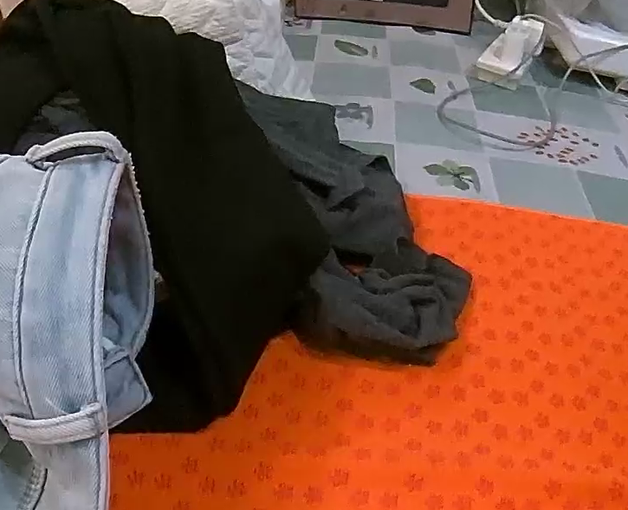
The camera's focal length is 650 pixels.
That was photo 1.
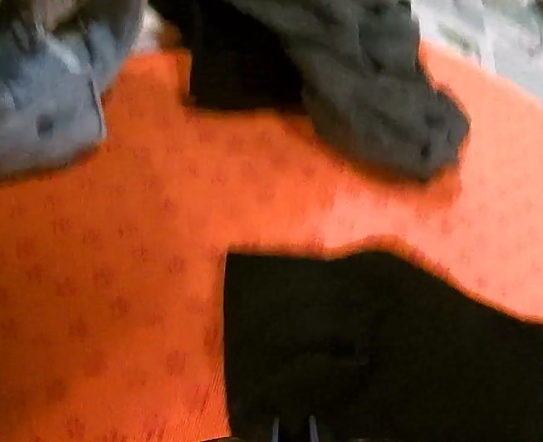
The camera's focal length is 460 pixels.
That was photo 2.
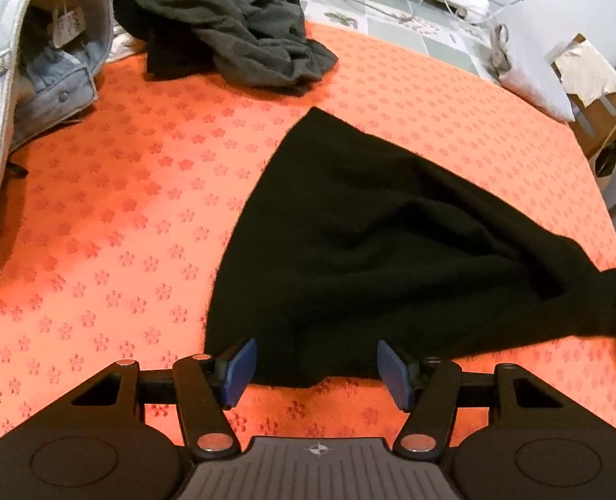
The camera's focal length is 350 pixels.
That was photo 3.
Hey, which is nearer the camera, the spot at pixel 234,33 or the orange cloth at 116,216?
the orange cloth at 116,216
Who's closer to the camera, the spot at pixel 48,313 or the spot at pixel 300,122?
the spot at pixel 48,313
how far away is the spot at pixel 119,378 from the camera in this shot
8.2 cm
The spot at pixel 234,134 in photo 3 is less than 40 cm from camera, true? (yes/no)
yes
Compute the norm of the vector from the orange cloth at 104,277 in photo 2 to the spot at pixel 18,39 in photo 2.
13.6 cm
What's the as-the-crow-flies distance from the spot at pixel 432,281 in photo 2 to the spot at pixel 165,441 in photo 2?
16.2 cm
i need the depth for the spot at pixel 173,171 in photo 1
41.7 cm
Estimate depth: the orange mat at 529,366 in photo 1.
45.6 cm
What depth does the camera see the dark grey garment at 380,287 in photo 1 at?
45.5 cm
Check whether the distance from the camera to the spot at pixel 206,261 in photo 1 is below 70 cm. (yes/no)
yes
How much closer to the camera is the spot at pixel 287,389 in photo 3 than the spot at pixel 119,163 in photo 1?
13.4 cm
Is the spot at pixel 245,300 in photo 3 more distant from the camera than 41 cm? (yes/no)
no
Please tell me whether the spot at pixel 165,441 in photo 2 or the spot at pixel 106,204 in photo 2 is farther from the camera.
the spot at pixel 106,204 in photo 2
